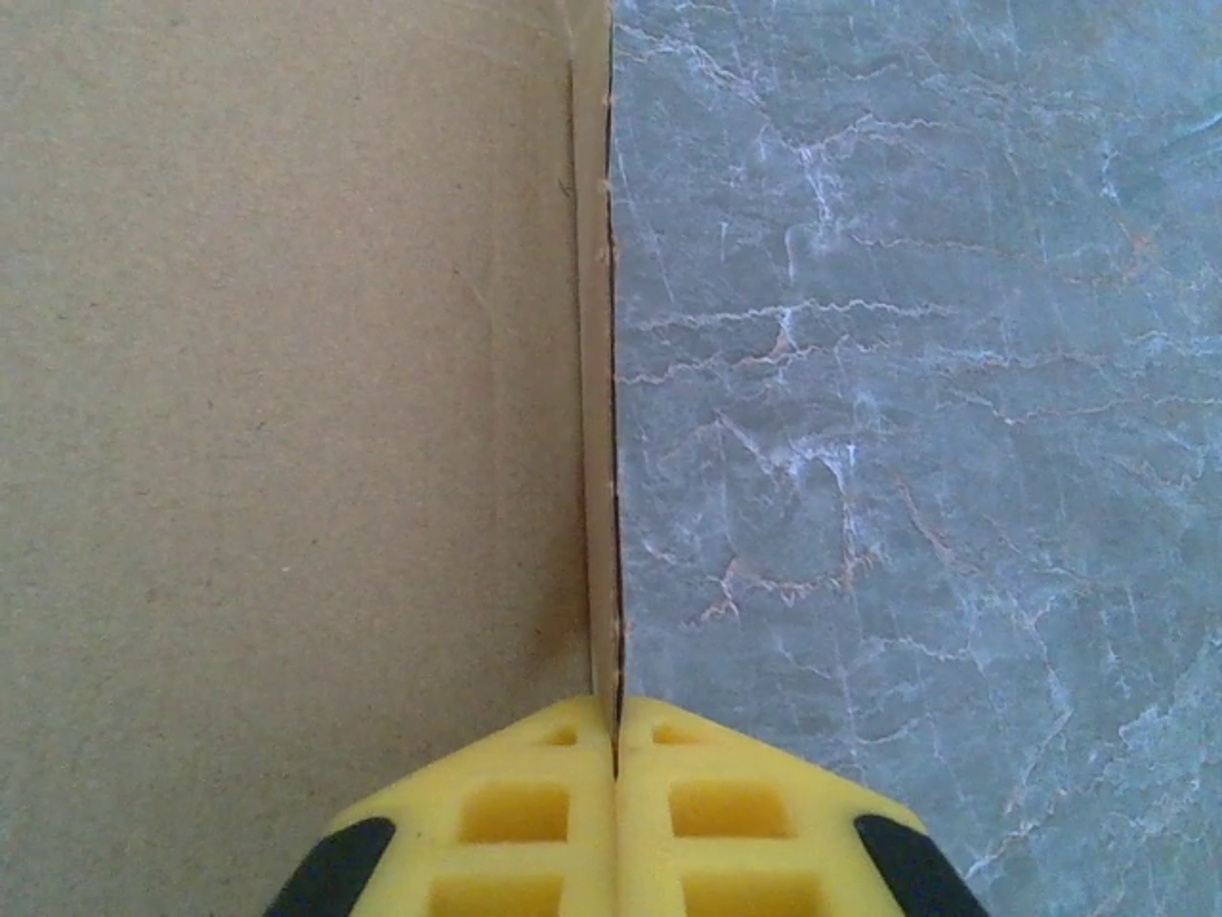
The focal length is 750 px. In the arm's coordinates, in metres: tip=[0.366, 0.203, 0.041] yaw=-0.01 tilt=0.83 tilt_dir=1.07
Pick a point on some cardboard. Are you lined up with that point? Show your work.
Cardboard: pixel (294, 335)
Where the gripper would land if lowered straight down: (544, 716)
Error right in the image: about -0.042 m
Error up in the image: about 0.056 m
Image right, in the arm's axes = (cos(yaw), sin(yaw)) = (cos(-0.01), sin(-0.01)) = (1.000, -0.010)
Image up, in the arm's axes = (-sin(yaw), cos(yaw)) = (0.010, 1.000)
Move = error right * image right + error up * image up = -0.042 * (1.000, -0.010) + 0.056 * (0.010, 1.000) = (-0.041, 0.056) m
Target = tip + move = (0.366, 0.203) + (-0.041, 0.056) = (0.325, 0.259) m
Length of the move = sqrt((-0.041)^2 + 0.056^2) = 0.069 m
Lined up (within 0.02 m)? 0.069 >= 0.02, so no
